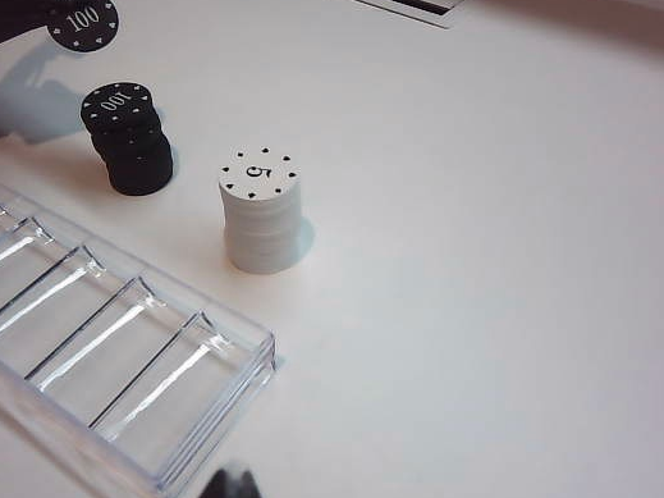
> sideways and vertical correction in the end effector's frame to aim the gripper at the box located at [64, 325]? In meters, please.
You'd move 0.105m left and 0.104m down.
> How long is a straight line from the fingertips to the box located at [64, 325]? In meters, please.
roughly 0.219m
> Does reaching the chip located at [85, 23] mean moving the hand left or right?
Left, judging by the image.
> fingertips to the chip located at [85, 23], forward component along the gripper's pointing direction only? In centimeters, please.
Something like 27.7cm.
